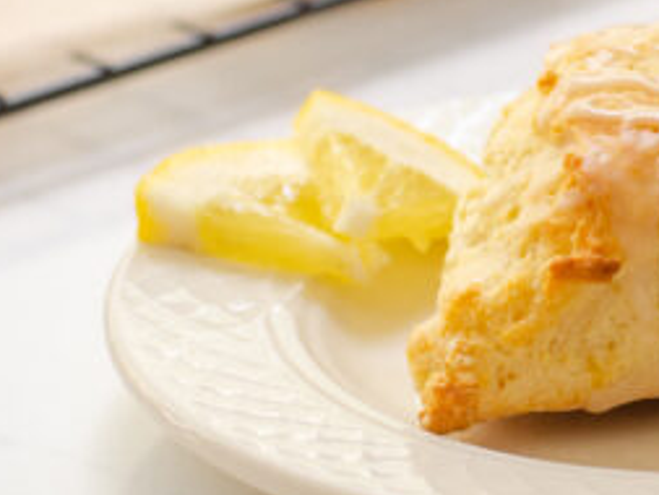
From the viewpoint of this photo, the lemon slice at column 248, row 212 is 54.0cm away.
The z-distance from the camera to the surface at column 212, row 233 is 53.8cm.
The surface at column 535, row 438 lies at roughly 50.5cm from the camera.
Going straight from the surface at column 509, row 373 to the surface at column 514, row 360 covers 0.2cm.
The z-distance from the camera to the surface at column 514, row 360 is 49.9cm.
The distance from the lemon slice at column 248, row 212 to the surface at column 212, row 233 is 0.6cm.
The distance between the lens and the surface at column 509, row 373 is 50.0cm.
